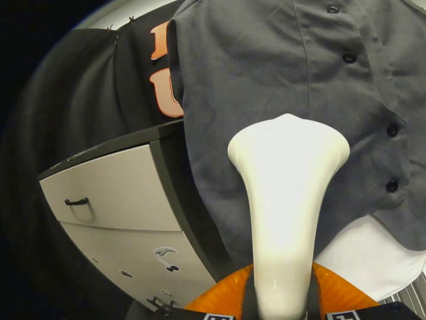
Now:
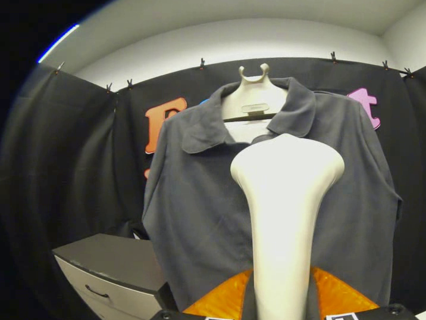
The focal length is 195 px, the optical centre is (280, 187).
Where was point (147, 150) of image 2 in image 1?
[154, 56]
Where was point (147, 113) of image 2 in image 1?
[153, 30]
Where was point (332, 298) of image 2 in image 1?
on the gripper
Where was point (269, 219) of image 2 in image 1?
moved
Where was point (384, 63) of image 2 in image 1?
out of view
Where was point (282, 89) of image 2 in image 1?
out of view
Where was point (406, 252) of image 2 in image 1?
out of view
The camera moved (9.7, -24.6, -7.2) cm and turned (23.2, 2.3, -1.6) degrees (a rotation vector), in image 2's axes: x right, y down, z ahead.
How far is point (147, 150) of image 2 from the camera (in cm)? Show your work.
Same point in image 1: (154, 56)
Lens distortion: too large to triangulate
Depth ≈ 98.0 cm
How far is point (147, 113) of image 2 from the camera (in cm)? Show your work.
Same point in image 1: (153, 30)
Lens distortion: too large to triangulate
Depth ≈ 96.8 cm
